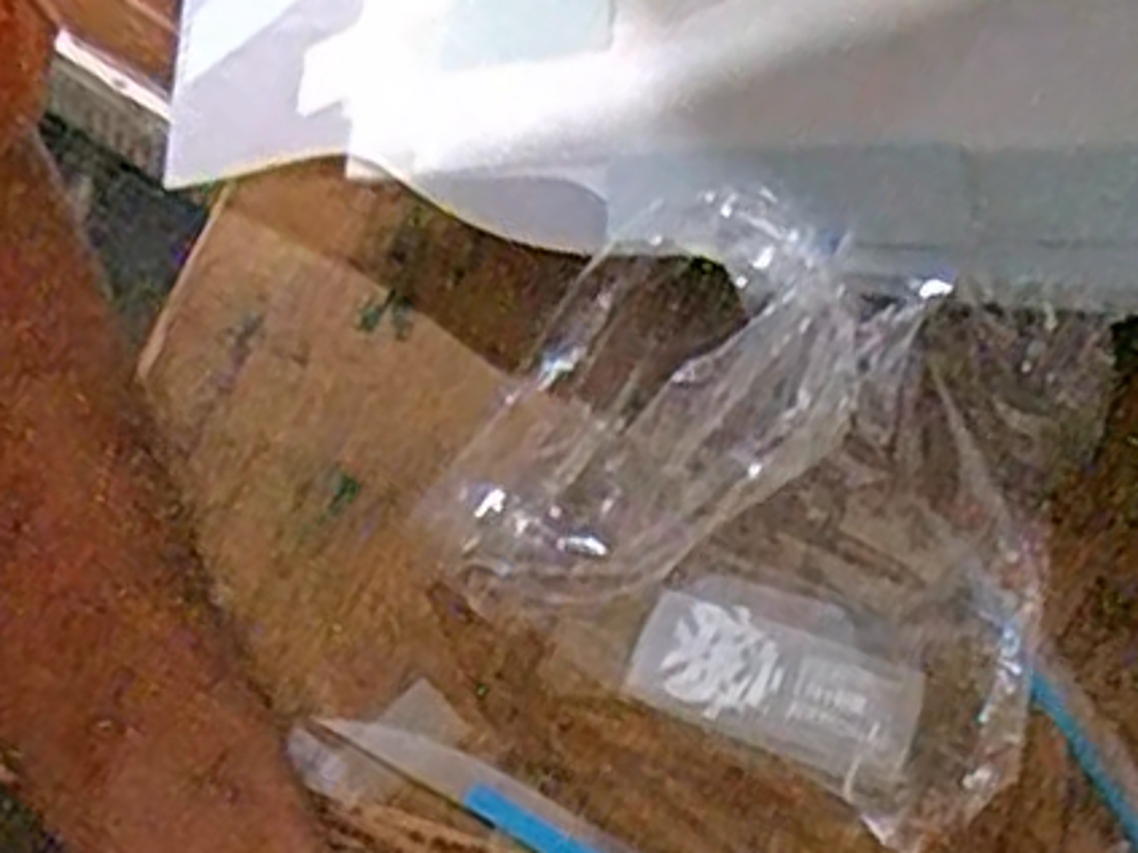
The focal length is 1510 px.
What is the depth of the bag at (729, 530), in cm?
55.1
